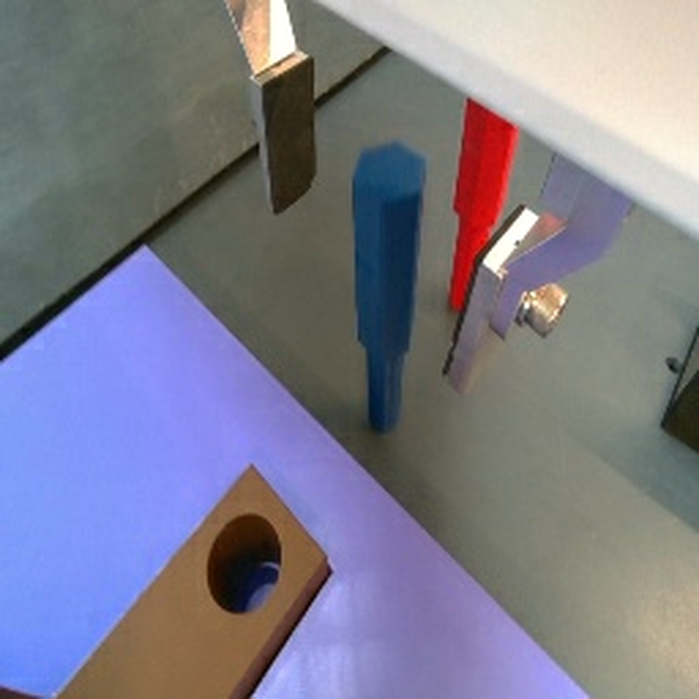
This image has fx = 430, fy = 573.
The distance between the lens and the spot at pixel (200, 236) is 11in.
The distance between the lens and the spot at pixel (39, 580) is 5in.
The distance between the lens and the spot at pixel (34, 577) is 5in.
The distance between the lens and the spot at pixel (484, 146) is 7in.
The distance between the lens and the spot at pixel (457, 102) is 13in.
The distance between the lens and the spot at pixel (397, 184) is 5in.
